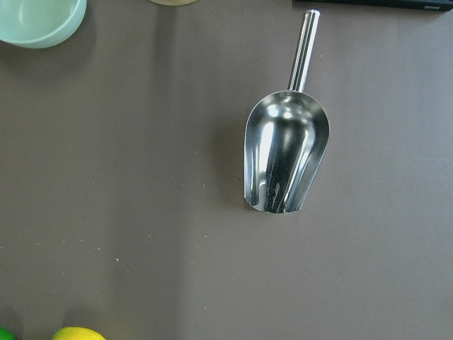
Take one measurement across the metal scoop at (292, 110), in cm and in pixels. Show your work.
Actual span: about 8.0 cm
Opposite edges: (258, 102), (327, 120)
Span in pixels = sqrt((327 - 258)^2 + (120 - 102)^2) = 71 px
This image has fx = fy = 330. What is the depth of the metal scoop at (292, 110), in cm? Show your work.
Depth = focal length * actual span / span in pixels = 330 * 8.0 / 71 = 37.2 cm
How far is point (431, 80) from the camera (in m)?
0.418
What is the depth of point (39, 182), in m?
0.415
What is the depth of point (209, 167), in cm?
41.4
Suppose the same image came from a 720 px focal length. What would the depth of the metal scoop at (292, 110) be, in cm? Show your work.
Depth = focal length * actual span / span in pixels = 720 * 8.0 / 71 = 81.1 cm
